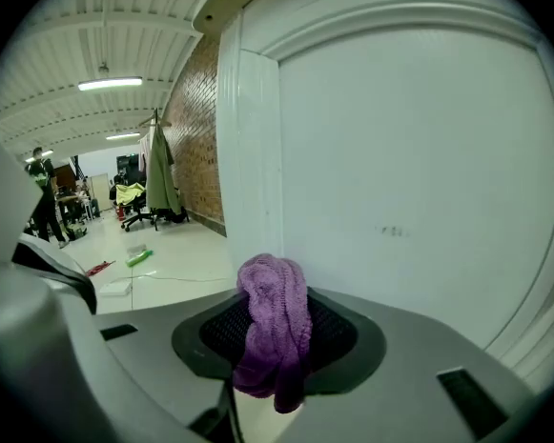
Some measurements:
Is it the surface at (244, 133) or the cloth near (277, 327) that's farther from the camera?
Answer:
The surface at (244, 133) is the farther one.
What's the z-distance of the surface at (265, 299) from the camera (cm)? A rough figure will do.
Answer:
8cm or so.
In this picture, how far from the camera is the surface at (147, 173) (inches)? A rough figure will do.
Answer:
The camera is 50in from the surface at (147, 173).
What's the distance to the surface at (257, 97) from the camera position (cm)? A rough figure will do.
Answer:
I'd estimate 10cm.
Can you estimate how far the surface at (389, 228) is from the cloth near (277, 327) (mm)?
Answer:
About 86mm, straight-line.
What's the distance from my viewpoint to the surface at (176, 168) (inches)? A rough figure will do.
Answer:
That's 80in.
